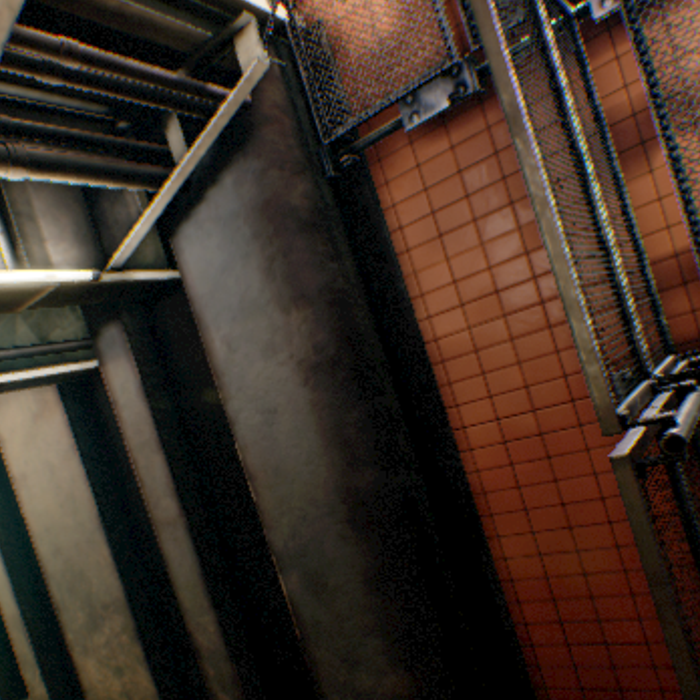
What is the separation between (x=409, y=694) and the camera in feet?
16.9

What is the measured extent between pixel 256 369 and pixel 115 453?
2797 millimetres

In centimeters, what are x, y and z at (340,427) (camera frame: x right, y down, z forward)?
(-9, 66, 524)

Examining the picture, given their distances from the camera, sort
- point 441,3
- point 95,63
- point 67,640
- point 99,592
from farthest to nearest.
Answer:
point 67,640, point 99,592, point 441,3, point 95,63

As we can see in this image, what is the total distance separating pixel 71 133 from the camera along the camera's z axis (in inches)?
191

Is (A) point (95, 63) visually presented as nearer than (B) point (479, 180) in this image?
Yes

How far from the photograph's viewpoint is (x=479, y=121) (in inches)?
199

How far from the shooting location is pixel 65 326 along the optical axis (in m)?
6.88

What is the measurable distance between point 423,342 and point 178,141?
2.53 metres

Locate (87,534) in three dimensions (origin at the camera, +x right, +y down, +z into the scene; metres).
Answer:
(-3.15, 2.22, 7.23)

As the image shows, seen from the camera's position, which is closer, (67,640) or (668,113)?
(668,113)

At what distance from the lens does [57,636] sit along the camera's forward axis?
851 cm

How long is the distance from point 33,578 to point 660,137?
891 centimetres

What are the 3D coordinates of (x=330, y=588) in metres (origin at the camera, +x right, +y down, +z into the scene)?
(-0.18, 2.12, 5.46)

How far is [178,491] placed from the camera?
248 inches

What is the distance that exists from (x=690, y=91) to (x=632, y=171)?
0.51 meters

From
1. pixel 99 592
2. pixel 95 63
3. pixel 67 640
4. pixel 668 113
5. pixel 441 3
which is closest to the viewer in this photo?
pixel 95 63

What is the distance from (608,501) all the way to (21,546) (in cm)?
775

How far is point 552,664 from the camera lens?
513 cm

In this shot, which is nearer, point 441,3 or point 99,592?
point 441,3

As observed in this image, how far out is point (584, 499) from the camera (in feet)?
16.1

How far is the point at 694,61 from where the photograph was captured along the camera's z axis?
172 inches

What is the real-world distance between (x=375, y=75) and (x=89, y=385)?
184 inches
